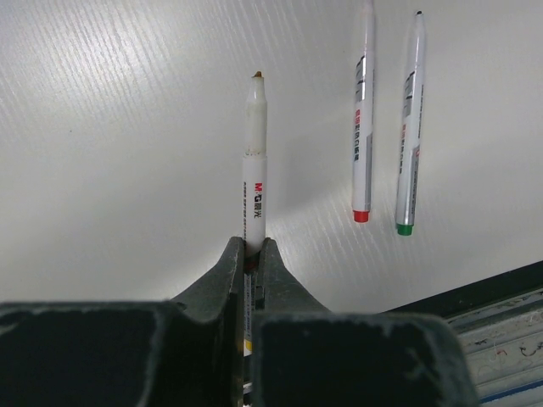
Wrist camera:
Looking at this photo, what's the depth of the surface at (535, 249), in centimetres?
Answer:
22.3 centimetres
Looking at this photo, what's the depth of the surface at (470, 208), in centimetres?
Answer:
21.4 centimetres
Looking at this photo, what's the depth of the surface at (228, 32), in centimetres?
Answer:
18.5 centimetres
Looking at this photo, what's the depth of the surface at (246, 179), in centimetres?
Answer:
13.4 centimetres
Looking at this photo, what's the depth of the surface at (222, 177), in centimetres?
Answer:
20.3 centimetres
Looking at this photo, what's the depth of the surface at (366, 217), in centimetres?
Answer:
20.7 centimetres
